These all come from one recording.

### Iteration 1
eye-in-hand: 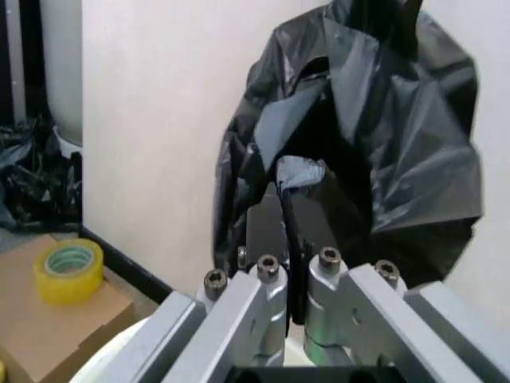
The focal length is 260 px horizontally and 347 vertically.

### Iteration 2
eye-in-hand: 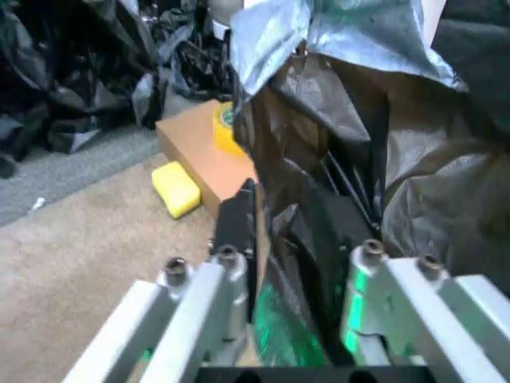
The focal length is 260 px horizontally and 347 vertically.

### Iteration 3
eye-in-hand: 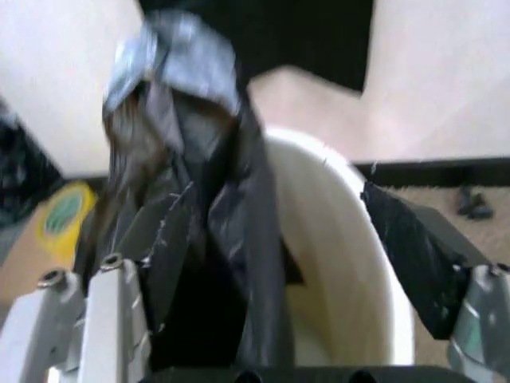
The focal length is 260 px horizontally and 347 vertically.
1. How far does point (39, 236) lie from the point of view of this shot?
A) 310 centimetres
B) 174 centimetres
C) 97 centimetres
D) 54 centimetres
D
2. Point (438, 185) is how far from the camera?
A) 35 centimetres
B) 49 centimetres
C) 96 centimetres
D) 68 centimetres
B
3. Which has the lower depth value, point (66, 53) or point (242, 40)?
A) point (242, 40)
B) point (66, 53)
A
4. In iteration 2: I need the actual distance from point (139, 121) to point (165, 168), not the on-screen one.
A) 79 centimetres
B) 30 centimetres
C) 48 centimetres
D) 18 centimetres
D
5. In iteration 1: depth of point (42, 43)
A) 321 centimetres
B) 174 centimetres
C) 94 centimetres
C
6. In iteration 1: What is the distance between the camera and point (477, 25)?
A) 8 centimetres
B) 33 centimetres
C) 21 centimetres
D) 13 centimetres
B
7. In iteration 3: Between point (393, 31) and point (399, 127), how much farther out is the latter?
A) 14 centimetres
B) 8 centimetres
B
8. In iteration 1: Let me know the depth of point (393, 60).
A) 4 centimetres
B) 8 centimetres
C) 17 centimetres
C
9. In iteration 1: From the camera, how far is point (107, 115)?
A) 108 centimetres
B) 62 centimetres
B
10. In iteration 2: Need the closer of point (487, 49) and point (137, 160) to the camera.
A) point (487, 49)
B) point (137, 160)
A
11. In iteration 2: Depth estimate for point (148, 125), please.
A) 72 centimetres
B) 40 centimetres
A
